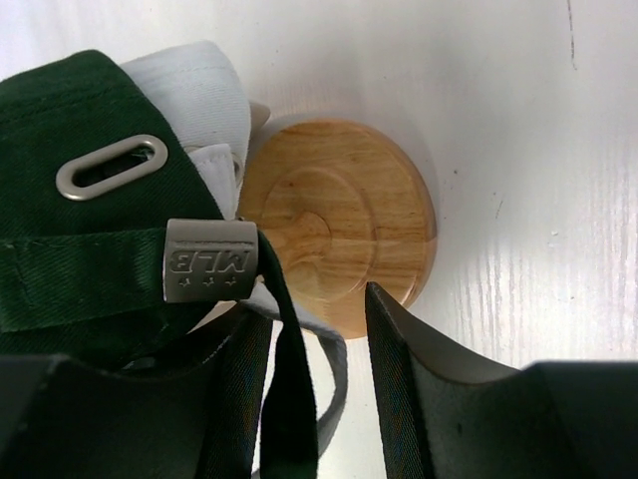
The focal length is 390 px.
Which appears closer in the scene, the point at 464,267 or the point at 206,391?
the point at 206,391

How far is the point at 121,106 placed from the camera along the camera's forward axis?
119mm

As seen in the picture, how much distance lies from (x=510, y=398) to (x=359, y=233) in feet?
0.690

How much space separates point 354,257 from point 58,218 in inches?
6.92

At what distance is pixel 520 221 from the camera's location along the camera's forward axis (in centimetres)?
22.0

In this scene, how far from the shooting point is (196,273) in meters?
0.102

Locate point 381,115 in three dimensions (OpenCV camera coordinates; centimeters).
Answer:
(3.8, -8.2, 25.2)

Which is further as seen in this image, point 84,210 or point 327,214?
point 327,214

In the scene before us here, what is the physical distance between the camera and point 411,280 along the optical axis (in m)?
0.244

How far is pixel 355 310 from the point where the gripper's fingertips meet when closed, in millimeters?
123

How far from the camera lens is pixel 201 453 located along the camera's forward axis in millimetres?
68

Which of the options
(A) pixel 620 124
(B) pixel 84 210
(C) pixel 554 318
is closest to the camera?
(B) pixel 84 210

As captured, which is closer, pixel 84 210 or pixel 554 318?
pixel 84 210

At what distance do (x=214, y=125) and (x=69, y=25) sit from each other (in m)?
0.428

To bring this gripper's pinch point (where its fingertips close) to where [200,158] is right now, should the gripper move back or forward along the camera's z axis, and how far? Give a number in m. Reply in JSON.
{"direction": "back", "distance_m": 0.027}

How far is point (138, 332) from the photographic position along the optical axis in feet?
0.344

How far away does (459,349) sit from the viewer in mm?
85

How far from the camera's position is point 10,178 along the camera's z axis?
10.8 centimetres

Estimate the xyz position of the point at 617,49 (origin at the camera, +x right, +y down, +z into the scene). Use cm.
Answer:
(14.0, -9.2, 18.3)

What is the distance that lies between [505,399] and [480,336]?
0.223 m

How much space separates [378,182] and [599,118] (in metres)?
0.118

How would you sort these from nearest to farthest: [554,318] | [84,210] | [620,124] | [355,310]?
1. [84,210]
2. [620,124]
3. [554,318]
4. [355,310]

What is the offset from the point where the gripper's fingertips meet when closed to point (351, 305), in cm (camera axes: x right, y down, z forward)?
(2.0, 2.6, 11.7)

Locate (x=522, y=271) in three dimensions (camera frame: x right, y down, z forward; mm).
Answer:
(116, 17, 225)

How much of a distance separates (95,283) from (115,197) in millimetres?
27

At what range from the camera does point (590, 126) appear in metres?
0.194

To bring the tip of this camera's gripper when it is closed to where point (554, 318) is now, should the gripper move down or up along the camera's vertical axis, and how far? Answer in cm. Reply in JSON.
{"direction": "down", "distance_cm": 2.7}
